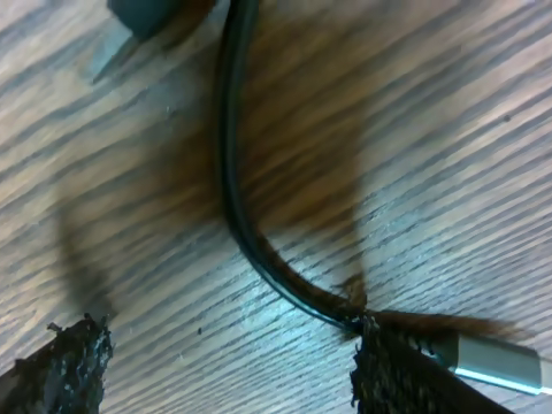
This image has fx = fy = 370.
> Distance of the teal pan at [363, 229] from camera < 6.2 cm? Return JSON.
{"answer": null}
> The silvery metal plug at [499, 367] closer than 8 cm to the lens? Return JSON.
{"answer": false}
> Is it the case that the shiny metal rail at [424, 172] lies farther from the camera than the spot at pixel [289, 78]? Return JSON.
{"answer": null}
